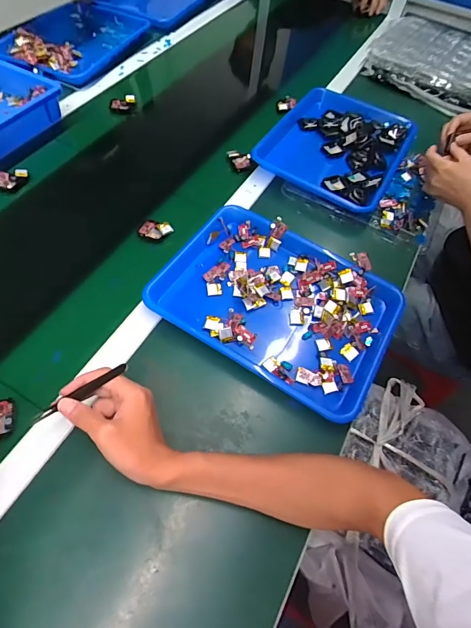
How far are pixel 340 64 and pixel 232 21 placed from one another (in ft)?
2.497

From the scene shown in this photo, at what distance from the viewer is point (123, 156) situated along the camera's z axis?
48.89 inches

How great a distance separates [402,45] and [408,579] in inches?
45.25

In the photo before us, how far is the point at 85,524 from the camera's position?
0.410 m

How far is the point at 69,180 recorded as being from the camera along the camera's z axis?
1183mm

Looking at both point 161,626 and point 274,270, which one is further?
point 274,270

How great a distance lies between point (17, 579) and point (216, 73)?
72.23 inches

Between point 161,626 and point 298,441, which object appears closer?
point 161,626

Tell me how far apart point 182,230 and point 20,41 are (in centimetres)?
65.0

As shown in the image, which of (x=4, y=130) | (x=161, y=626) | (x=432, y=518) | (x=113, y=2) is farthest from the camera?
(x=113, y=2)

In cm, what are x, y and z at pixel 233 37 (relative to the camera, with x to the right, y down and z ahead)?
(-0.7, -114.0, 155.6)

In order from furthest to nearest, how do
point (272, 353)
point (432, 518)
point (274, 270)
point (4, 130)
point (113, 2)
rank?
point (113, 2)
point (4, 130)
point (274, 270)
point (272, 353)
point (432, 518)

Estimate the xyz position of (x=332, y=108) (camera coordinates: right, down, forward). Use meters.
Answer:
(0.214, -0.455, 0.835)

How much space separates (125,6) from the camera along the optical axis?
1051 millimetres

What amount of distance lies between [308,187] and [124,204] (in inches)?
31.56

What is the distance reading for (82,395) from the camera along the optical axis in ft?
1.332

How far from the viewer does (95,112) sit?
77.3 cm

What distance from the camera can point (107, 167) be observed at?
48.38 inches

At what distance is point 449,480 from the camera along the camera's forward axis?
0.716 m

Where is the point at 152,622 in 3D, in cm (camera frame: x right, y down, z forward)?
(-8.2, 30.4, 37.2)

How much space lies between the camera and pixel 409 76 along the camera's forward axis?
0.912 m

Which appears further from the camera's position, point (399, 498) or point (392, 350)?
point (392, 350)

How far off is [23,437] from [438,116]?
113.4 centimetres
